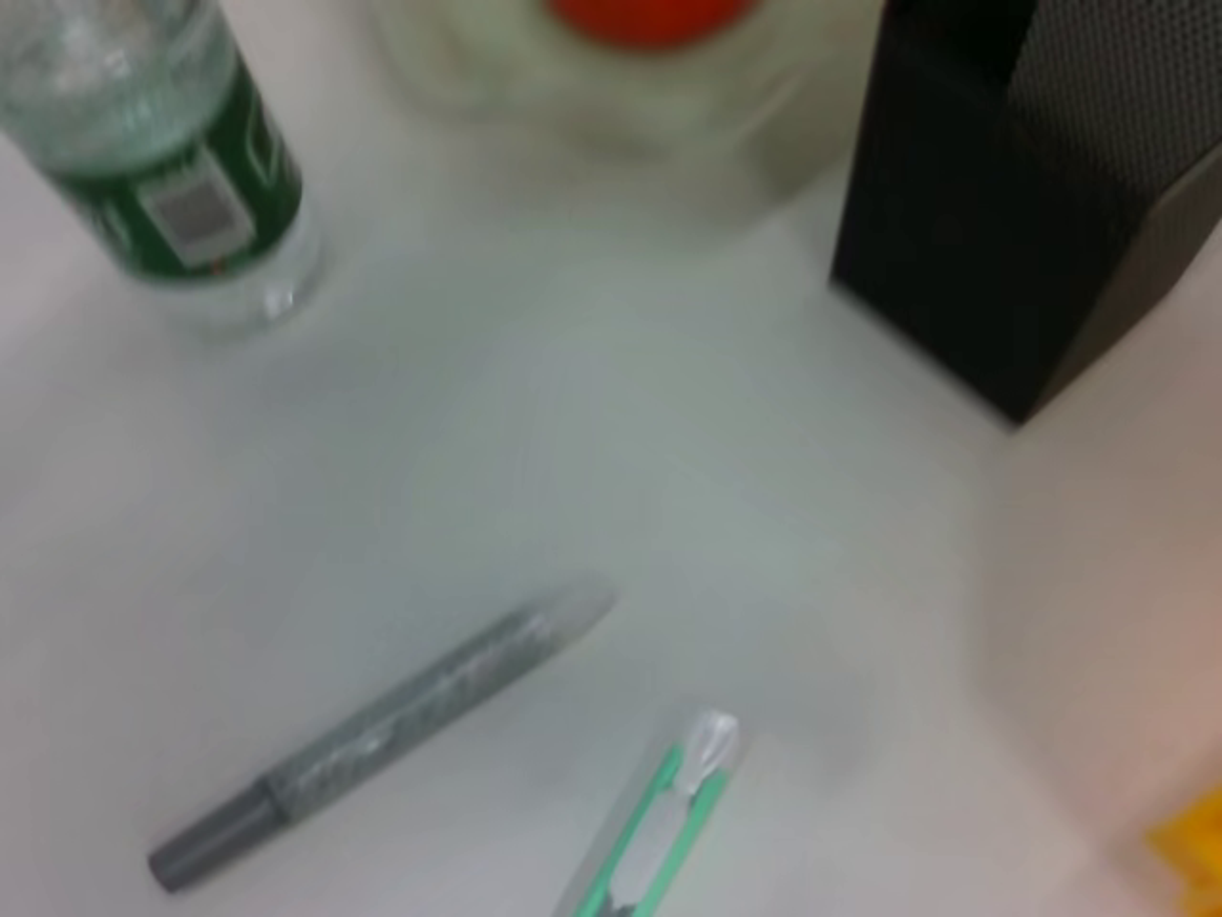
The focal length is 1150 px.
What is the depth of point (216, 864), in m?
0.274
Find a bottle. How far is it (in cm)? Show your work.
Position in the image: (172, 153)
Edge pixels: (65, 197), (262, 101)
Size in pixels = √((262 − 65)² + (197 − 101)²) = 219 px
Physical size ≈ 5.3 cm
Distance = focal length × physical size / size in pixels = 1150 × 5.3 / 219 = 27.8 cm
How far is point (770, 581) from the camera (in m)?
0.302
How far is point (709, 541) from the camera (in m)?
0.307
